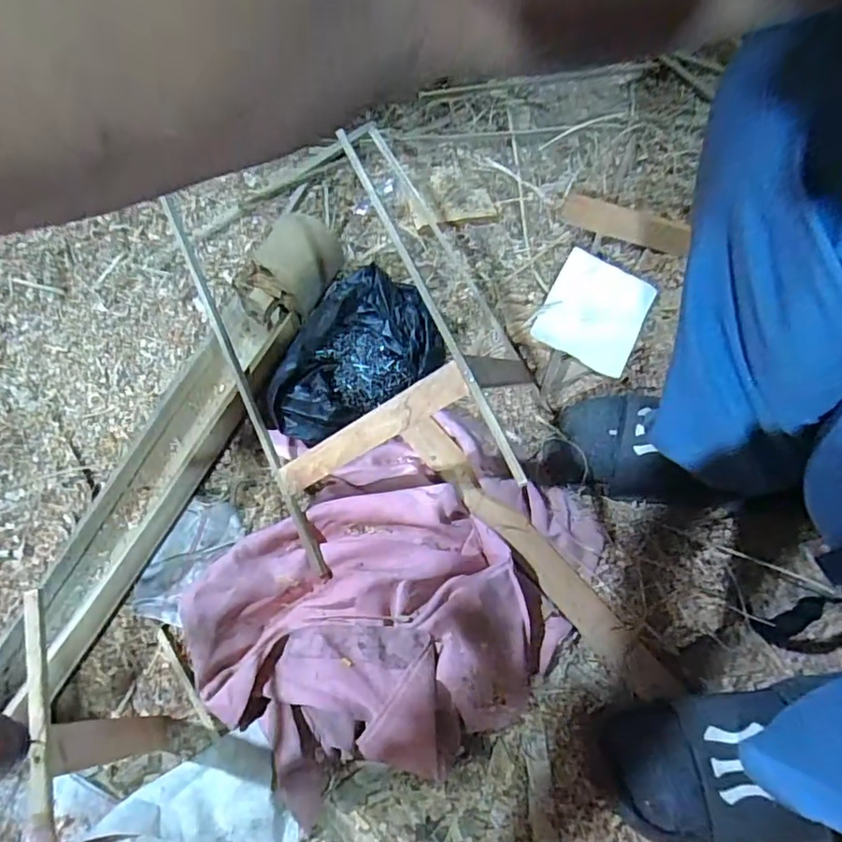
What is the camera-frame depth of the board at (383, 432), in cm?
46.9
